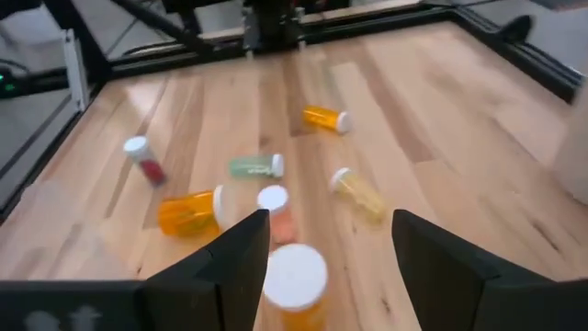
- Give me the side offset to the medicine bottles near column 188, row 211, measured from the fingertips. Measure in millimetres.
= left: 122
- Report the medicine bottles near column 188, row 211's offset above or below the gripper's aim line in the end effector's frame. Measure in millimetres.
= down: 91
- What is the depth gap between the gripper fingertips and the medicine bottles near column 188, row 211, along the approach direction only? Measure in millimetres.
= 168
